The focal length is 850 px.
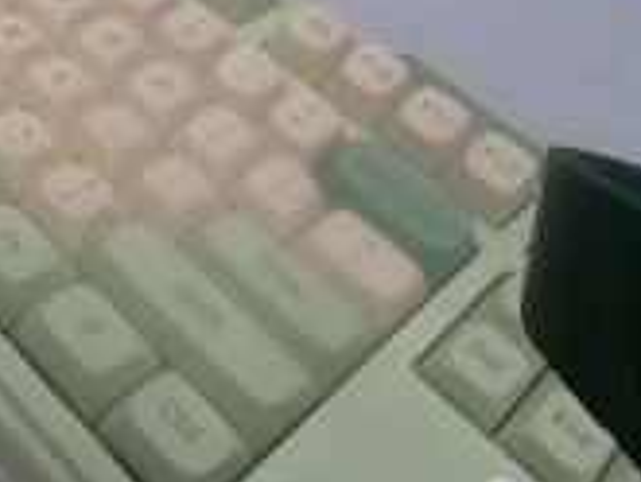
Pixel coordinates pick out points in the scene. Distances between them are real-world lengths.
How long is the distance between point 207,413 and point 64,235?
4.6cm

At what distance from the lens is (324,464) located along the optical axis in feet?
0.511

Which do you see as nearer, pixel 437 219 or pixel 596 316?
pixel 596 316

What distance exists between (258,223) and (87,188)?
37 millimetres

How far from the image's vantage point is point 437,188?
0.207 meters

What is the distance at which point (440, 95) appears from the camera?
0.213 meters

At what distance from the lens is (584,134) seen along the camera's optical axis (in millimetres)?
300

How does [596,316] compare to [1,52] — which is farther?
[1,52]

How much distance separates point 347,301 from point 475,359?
0.027 m

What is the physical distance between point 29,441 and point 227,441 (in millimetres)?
34

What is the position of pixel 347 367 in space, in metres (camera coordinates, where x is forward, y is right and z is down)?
(0.167, 0.004, 0.024)

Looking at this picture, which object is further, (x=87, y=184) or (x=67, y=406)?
(x=87, y=184)

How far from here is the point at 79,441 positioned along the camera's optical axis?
14.3 cm

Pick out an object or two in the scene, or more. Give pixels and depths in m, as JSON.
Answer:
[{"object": "keyboard", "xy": [9, 1], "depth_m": 0.202}]

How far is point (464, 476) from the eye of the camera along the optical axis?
0.163m

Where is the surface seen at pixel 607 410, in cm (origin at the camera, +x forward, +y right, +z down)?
(9.3, 2.9, 1.7)

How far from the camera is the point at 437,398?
0.563 ft

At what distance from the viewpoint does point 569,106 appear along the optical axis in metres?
0.308
